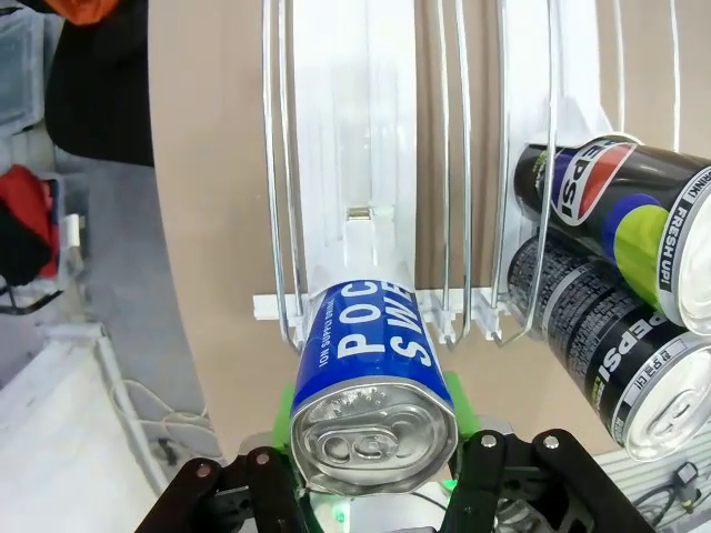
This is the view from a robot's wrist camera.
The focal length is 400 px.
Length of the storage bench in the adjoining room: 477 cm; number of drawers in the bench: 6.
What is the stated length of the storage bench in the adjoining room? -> 477 cm
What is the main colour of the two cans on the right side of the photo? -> The two cans on the right are mainly black.
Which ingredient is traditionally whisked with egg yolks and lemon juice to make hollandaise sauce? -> Melted butter
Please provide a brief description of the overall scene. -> A gripper with green fingertips is at a blue and silver drink can in front of a beige surface fitted with white lanes and metal wire guides. Two black Pepsi cans lie on the right. Clothing-like items in red and black, a grey floor and some white cables are visible on the left.
Between the spot seen at [333, 167] and the surface at [93, 476], which is at greater depth? -> The surface at [93, 476]
What is the Euclidean distance between the spot seen at [333, 167] and the blue can seen at [372, 360]? -> 0.135 metres
How far does the surface at [368, 413] lie from the point of view of this shot? -> 0.109 metres
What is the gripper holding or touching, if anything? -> A blue and silver drink can
Please report the distance between the lens and the blue can seen at [372, 360]. -> 0.115 metres
